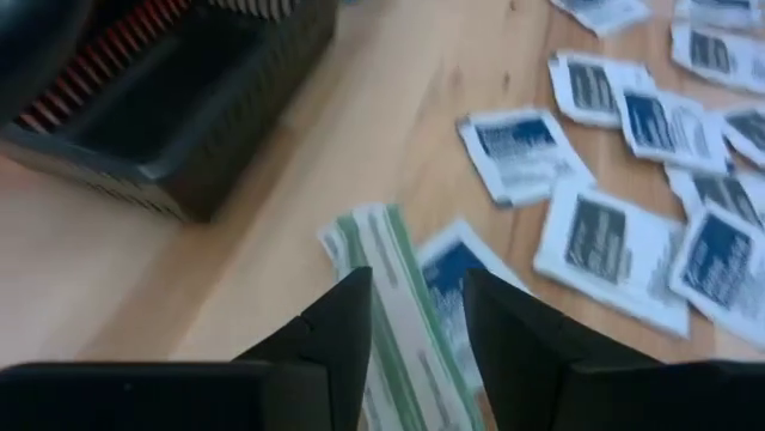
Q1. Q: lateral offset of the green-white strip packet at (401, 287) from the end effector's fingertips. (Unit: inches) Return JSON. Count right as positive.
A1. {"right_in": -0.2}

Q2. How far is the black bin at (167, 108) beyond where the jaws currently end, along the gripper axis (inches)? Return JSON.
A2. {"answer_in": 3.6}

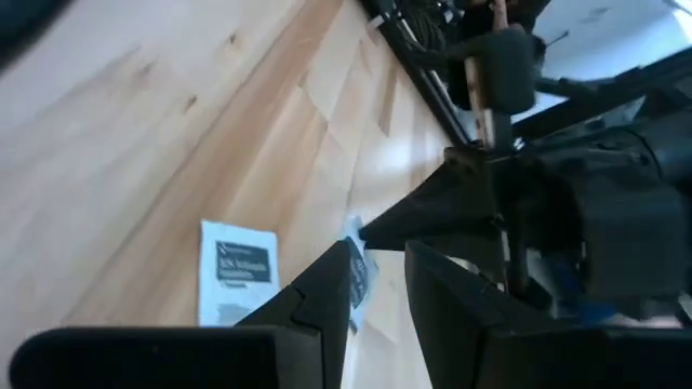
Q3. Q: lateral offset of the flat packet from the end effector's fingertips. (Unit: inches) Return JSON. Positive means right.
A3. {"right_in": -2.7}

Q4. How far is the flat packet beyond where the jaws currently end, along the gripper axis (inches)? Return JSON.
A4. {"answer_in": 2.6}

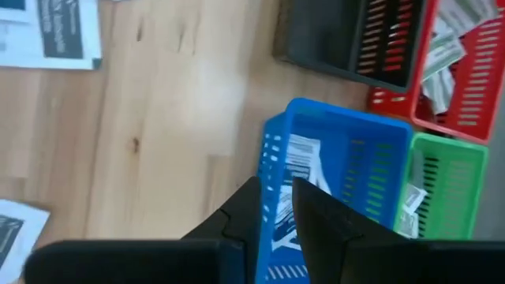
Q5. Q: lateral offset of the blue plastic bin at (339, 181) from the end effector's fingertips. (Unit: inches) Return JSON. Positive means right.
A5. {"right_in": 2.8}

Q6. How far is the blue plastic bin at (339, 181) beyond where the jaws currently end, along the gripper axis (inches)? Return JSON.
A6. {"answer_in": 4.7}

